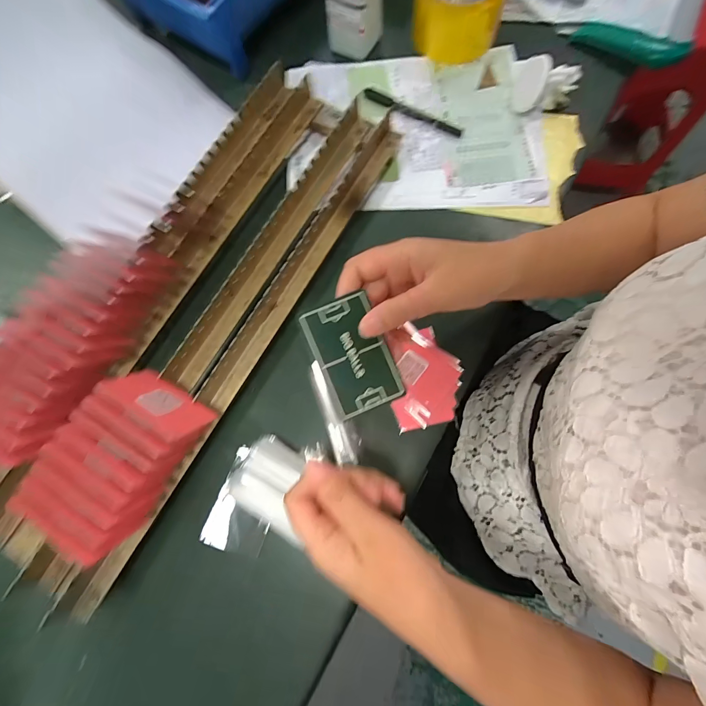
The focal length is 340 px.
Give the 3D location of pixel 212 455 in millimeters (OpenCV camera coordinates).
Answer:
(-138, 101, 333)

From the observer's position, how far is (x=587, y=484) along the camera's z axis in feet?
0.686

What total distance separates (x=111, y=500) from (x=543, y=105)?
59.7 cm

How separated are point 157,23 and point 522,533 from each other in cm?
77.8

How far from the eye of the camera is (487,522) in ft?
1.307

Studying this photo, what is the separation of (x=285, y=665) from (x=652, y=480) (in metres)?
0.325

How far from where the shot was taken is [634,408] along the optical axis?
0.211 metres

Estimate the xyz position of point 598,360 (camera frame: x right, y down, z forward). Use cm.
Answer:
(17.6, 0.5, 24.2)

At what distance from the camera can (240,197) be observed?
0.379 m

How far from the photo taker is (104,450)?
0.266 meters

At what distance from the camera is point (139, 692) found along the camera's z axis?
30.4cm

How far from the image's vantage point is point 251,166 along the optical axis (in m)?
0.378

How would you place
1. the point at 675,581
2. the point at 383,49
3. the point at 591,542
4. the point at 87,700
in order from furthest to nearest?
the point at 383,49
the point at 87,700
the point at 591,542
the point at 675,581

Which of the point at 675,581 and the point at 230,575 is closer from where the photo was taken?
the point at 675,581

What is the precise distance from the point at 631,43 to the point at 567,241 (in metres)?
0.336

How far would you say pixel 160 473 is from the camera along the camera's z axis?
26.6cm

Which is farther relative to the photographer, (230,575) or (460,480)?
(460,480)

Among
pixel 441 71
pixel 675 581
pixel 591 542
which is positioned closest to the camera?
pixel 675 581

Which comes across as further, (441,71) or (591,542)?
(441,71)

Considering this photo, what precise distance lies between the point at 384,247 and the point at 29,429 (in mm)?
320

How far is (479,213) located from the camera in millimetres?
389

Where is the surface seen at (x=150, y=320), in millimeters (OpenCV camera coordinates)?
(-213, -34, 356)

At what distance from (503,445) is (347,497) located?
0.238 m
